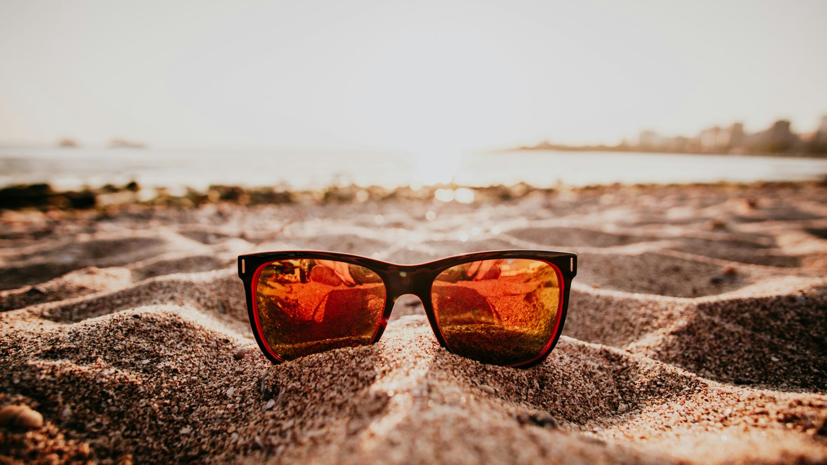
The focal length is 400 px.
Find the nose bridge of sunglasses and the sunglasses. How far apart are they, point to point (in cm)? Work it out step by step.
Nose bridge of sunglasses: pixel (407, 282), depth ≈ 17.4 cm
Sunglasses: pixel (446, 292), depth ≈ 17.5 cm
Offset in the image plane ≈ 1.8 cm
Depth offset = 17.5 − 17.4 = 0.1 cm
Total distance = √(offset in the image plane² + depth offset²) = √(1.8² + 0.1²) = 1.8 cm
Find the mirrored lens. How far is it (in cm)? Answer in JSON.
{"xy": [318, 305], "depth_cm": 17.4}
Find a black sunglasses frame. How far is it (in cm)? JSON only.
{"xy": [409, 285], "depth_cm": 17.5}
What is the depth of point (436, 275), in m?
0.174
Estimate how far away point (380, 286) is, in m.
0.175
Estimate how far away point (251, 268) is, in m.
0.171
